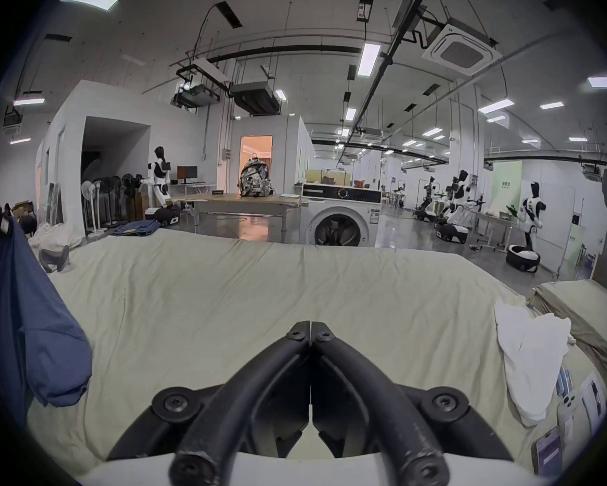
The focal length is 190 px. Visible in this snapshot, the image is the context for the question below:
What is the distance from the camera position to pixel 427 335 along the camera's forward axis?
13.27 inches

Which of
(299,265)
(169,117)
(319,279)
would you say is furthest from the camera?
(169,117)

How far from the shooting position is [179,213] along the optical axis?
339.4 centimetres

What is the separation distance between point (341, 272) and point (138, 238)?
0.985 meters

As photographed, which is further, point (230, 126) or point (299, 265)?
point (230, 126)

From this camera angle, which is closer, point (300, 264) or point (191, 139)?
point (300, 264)

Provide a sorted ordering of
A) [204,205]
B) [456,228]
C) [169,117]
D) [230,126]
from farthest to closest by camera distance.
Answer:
[230,126], [169,117], [456,228], [204,205]

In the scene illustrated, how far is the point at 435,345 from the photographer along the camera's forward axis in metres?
0.306

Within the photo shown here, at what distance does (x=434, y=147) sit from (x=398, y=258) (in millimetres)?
8083

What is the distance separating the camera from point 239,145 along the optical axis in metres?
5.867

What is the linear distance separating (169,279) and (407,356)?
2.113 feet

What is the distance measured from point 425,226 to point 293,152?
4.649 meters

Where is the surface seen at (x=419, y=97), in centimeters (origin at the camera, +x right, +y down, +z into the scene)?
(474.2, -600.5, 555.3)

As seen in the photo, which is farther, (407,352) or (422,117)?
(422,117)

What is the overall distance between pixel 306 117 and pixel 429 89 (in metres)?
5.176

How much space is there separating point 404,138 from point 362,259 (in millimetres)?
8013

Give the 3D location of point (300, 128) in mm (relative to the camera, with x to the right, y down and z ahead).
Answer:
(-111, -3923, 5926)

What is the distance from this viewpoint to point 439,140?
575.9cm

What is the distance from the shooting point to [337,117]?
6.836 meters

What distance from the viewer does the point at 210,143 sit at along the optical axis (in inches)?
203.74

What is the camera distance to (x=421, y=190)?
615.0cm

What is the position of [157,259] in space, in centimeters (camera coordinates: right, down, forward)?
(-55.3, 6.4, 60.7)

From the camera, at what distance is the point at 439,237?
3653 mm
